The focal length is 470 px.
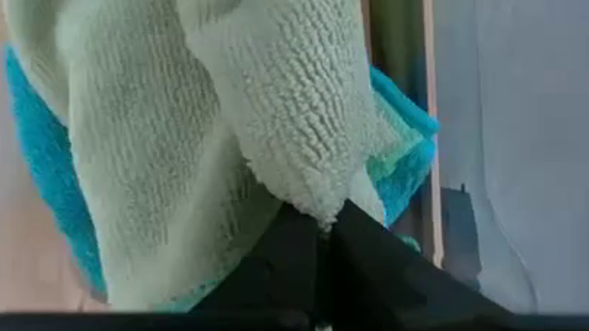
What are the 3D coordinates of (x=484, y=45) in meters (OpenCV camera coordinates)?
(0.506, -0.321, 1.284)

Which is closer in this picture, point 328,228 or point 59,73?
point 328,228

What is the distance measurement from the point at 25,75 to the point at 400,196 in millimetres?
145

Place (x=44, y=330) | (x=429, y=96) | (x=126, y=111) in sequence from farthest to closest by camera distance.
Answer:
(x=429, y=96)
(x=126, y=111)
(x=44, y=330)

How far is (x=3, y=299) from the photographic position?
20.3 centimetres

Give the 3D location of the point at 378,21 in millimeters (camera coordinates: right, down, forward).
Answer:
(43, -74, 242)

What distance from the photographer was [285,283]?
6.7 cm

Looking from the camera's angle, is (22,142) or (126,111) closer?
(126,111)

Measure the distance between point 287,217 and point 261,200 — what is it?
0.02 m

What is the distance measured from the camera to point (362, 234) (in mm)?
86

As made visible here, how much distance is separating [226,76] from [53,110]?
0.240 feet

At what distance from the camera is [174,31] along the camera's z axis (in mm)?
128

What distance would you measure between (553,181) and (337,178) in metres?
1.45

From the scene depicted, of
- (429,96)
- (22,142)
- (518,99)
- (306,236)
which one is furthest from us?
(518,99)

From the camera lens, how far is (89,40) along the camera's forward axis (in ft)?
0.43

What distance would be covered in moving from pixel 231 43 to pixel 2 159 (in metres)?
0.15

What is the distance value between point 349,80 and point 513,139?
1342mm

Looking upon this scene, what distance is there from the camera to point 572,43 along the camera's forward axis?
137.4 centimetres

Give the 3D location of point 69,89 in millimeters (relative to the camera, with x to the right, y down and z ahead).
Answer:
(-69, -23, 139)

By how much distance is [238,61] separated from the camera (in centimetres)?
11.2

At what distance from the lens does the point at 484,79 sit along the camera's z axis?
1285mm

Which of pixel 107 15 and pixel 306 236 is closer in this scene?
pixel 306 236

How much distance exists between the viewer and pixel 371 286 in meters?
0.07
